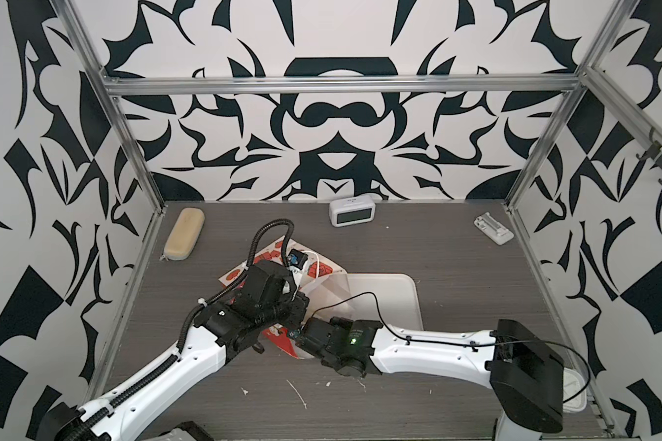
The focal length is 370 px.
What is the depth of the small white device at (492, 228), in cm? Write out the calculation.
True size ≈ 12.0 cm
Endpoints: (477, 215), (508, 242)
Size in pixels = sqrt((508 - 477)^2 + (242 - 215)^2) = 41 px
Distance from the camera = focal length * true size / size in pixels = 370 * 12.0 / 41 = 108.3 cm
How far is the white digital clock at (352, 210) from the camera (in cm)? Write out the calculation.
True size ≈ 15.2 cm
Endpoints: (328, 214), (377, 207)
Size in pixels = sqrt((377 - 328)^2 + (214 - 207)^2) = 49 px
Distance from the camera = focal length * true size / size in pixels = 370 * 15.2 / 49 = 114.8 cm
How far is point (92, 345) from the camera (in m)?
0.940
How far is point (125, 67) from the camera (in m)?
0.927
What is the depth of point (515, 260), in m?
1.130
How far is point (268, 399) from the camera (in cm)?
85.0
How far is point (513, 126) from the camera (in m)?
1.056
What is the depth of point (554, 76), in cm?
94.9
